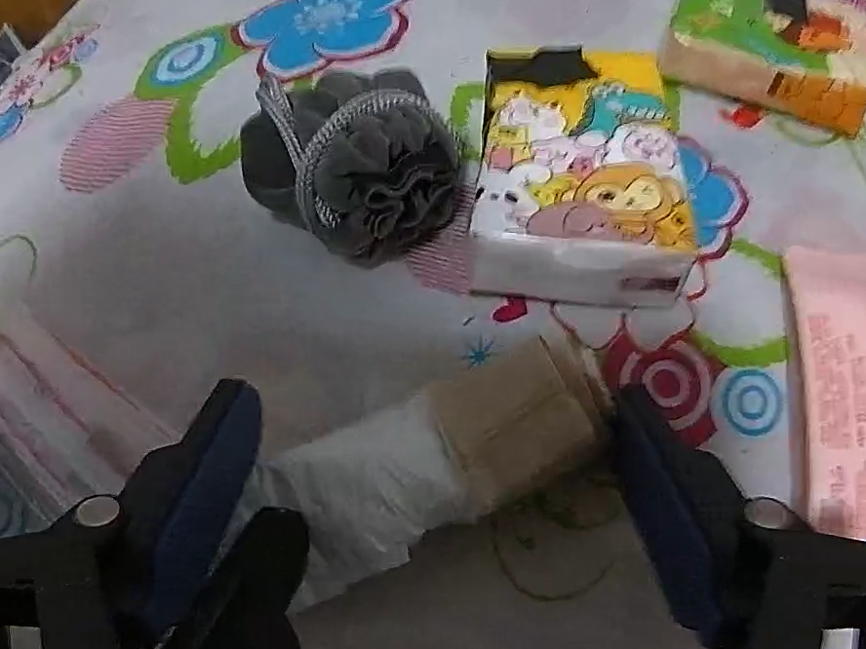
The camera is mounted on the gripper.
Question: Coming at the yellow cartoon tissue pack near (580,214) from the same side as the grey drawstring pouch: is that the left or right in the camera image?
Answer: Left.

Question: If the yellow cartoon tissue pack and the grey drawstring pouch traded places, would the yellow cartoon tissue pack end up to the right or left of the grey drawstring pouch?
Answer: Left.

